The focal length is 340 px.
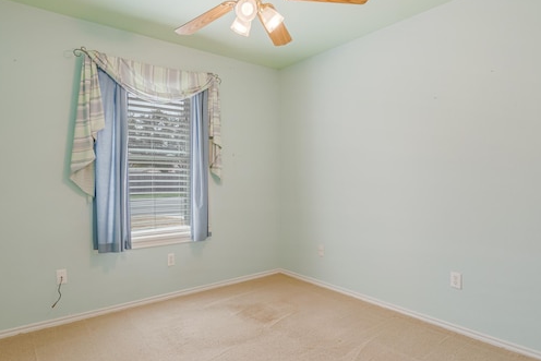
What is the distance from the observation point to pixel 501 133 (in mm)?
2414

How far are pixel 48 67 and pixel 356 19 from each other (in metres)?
2.55

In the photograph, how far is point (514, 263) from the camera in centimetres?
239

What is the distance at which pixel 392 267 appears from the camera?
3.08 metres

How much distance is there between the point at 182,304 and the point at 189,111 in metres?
1.88

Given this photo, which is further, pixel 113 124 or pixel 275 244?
pixel 275 244

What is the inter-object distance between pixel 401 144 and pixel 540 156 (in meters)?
0.96

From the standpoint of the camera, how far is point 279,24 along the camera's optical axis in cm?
209

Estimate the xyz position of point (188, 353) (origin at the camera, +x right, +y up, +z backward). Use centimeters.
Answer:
(-55, -114, -225)

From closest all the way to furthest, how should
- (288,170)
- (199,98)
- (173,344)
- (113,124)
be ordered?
(173,344)
(113,124)
(199,98)
(288,170)

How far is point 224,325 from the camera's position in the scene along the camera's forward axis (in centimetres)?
269

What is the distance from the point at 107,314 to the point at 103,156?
135 centimetres

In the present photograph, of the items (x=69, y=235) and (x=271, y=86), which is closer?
(x=69, y=235)

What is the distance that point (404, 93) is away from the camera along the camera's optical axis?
9.69 feet

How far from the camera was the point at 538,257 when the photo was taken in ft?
7.52

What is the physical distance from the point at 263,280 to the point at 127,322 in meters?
1.58

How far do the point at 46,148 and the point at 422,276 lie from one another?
3211mm

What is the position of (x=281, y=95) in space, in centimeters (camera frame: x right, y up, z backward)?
(14, 106, -418)

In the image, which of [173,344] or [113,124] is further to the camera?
[113,124]

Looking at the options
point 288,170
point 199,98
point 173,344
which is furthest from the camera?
point 288,170

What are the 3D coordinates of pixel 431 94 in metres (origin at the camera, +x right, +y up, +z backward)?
(1.30, 0.70, -2.77)

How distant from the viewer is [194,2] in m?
2.49

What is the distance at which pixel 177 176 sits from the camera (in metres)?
3.42
